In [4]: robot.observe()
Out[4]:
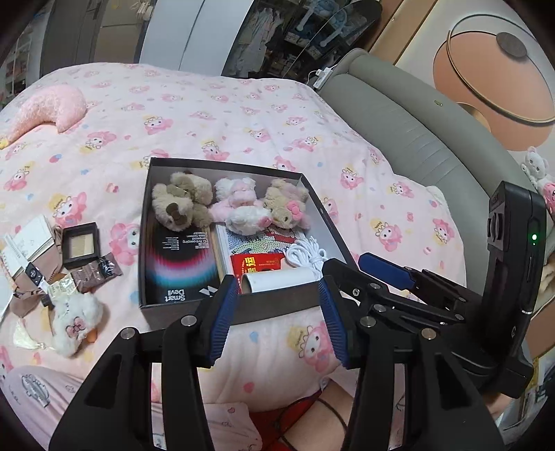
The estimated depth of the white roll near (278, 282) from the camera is 28 cm.
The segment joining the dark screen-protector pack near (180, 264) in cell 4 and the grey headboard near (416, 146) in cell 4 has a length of 95 cm.
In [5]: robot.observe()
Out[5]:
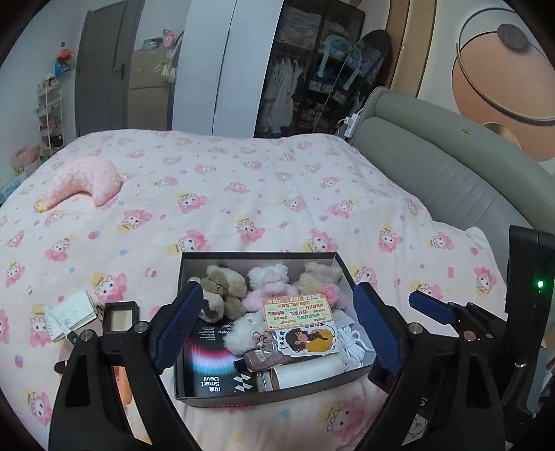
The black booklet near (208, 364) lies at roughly 25 cm from the camera.
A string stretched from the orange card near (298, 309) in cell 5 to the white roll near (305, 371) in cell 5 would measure 10 cm.
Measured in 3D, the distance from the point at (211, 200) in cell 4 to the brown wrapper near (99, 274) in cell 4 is 23 cm.
